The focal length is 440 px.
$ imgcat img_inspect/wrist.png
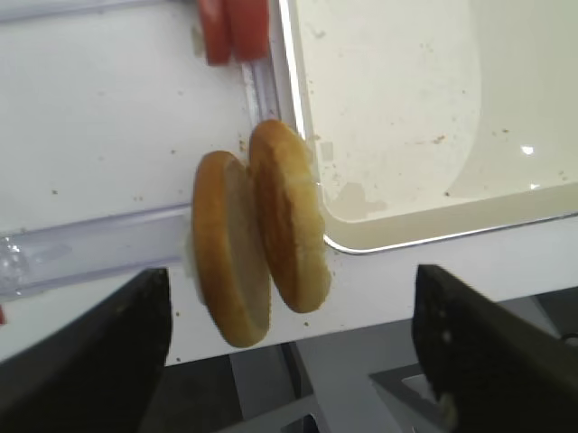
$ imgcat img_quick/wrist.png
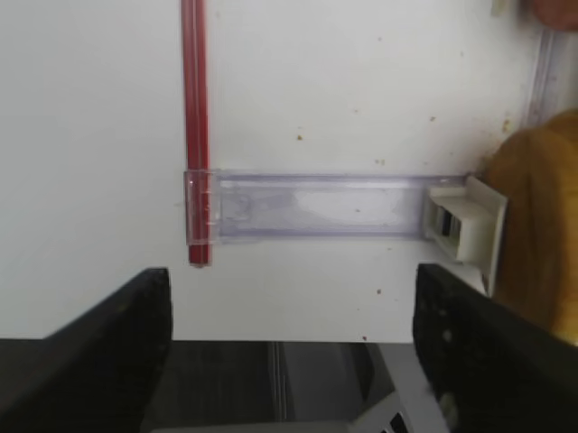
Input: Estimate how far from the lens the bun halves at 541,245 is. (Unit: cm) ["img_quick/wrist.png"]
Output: 15.6 centimeters
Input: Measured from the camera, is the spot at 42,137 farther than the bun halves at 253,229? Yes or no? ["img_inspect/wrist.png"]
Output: Yes
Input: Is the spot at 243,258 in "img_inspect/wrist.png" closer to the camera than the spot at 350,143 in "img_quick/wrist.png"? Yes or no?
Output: Yes
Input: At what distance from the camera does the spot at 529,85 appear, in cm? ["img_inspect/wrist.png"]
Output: 24.9 centimeters
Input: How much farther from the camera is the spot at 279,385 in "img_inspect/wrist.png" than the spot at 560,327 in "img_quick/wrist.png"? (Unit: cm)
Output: 48.1 centimeters
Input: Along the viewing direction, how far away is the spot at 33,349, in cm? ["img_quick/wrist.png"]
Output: 7.8 centimeters
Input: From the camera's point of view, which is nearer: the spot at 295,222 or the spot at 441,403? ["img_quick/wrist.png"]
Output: The spot at 441,403
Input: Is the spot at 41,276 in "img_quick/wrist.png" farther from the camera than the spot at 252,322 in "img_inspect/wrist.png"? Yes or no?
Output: Yes
